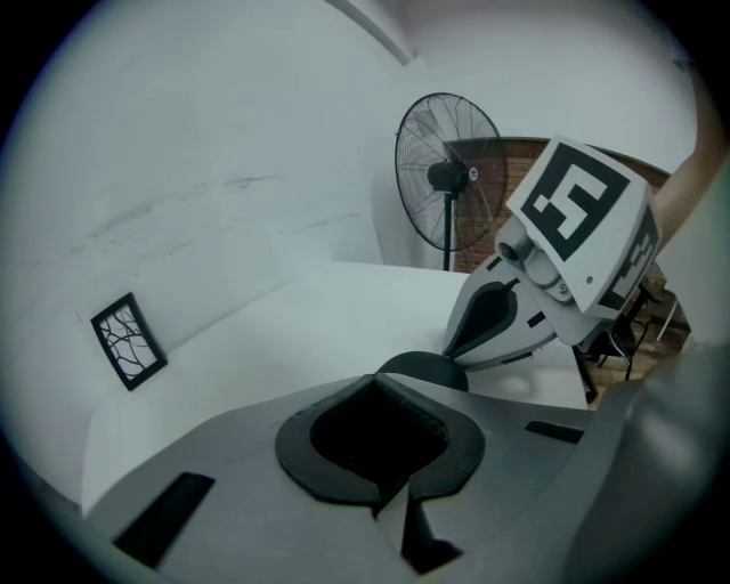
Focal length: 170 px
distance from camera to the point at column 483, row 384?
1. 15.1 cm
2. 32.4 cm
1
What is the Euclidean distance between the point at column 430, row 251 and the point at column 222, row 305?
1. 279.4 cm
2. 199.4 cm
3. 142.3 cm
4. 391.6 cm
3
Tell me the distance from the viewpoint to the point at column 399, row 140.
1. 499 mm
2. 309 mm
1
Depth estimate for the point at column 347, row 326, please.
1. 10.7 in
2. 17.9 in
1
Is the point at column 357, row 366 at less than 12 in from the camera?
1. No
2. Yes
2
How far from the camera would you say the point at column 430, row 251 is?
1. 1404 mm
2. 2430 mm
1
